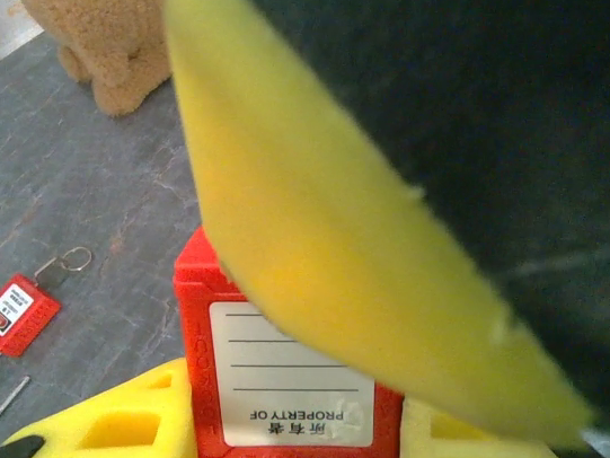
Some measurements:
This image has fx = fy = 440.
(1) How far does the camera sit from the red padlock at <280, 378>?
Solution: 0.071m
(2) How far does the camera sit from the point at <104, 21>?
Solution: 0.344m
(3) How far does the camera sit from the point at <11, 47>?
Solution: 0.515m
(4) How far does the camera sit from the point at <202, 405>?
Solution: 0.072m
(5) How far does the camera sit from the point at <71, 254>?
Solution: 0.346m
